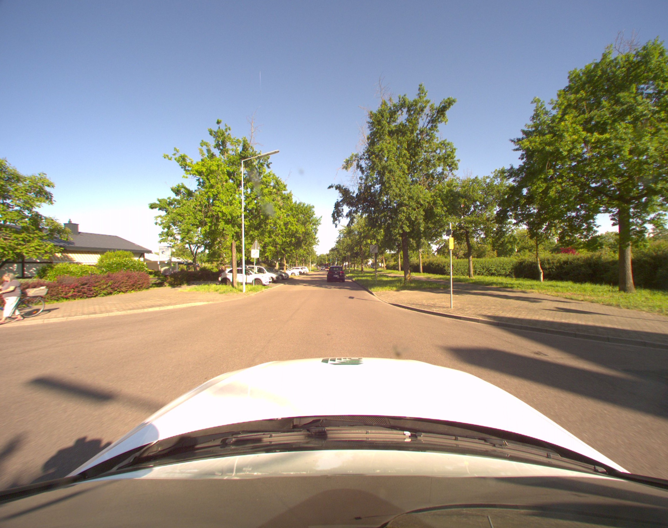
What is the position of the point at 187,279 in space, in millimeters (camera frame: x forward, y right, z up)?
(21454, -12962, -1420)

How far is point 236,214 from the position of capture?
14.2 metres

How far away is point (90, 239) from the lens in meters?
22.4

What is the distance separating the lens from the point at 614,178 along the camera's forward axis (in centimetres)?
1109

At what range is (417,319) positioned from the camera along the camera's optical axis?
294 inches

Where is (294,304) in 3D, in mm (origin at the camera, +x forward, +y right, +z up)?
(10615, -1865, -1741)

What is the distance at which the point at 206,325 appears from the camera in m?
7.01

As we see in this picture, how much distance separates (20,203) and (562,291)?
1074 inches

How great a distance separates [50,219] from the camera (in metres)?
14.6

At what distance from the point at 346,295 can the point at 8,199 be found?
19.5 meters

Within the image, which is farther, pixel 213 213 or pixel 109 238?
pixel 109 238

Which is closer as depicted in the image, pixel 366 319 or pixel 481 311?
pixel 366 319

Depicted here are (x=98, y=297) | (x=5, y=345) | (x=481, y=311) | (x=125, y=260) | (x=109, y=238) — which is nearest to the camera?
(x=5, y=345)

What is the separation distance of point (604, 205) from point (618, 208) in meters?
0.43

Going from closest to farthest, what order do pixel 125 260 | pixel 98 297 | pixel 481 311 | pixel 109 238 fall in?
pixel 481 311
pixel 98 297
pixel 125 260
pixel 109 238

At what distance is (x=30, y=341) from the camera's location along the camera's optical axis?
560 cm

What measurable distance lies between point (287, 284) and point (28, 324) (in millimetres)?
16347

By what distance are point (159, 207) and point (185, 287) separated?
7.50 meters

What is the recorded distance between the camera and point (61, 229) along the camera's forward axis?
15.1 metres

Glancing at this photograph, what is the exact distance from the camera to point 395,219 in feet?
45.6

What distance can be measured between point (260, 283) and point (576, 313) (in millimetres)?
18490

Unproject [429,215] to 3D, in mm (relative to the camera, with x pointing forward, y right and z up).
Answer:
(16267, 5904, 3050)
